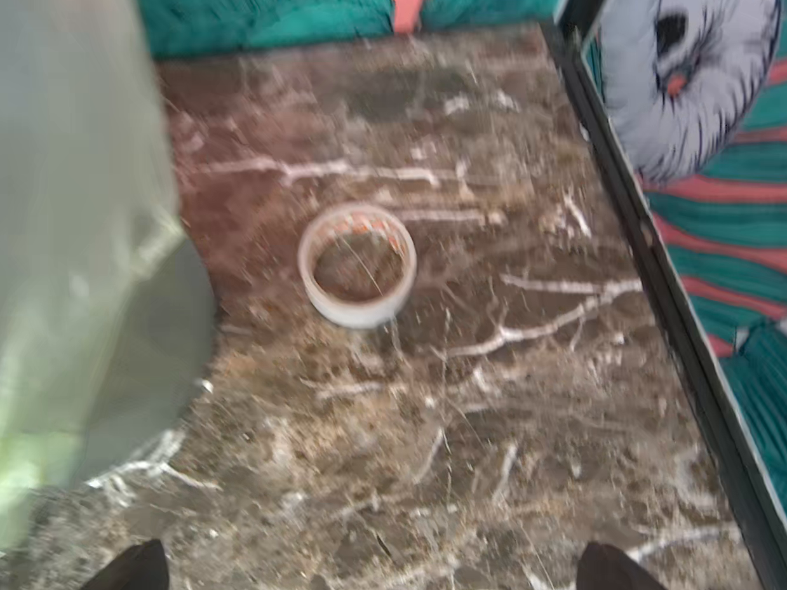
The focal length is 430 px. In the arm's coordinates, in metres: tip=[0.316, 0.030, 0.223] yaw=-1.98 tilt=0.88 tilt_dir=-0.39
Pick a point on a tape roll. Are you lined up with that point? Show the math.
Tape roll: pixel (359, 268)
Spot straight below the gripper: (370, 538)
Error right in the image ~ -0.008 m
Error up in the image ~ 0.192 m
Image right, in the arm's axes = (cos(yaw), sin(yaw)) = (cos(-1.98), sin(-1.98)) = (-0.398, -0.917)
Image up, in the arm's axes = (-sin(yaw), cos(yaw)) = (0.917, -0.398)
Move = error right * image right + error up * image up = -0.008 * (-0.398, -0.917) + 0.192 * (0.917, -0.398) = (0.179, -0.069) m
Goal = tip + move = (0.316, 0.030) + (0.179, -0.069) = (0.495, -0.039) m
Length of the move = sqrt(0.179**2 + (-0.069)**2) = 0.192 m
Lined up (within 0.02 m)? 0.192 >= 0.02, so no
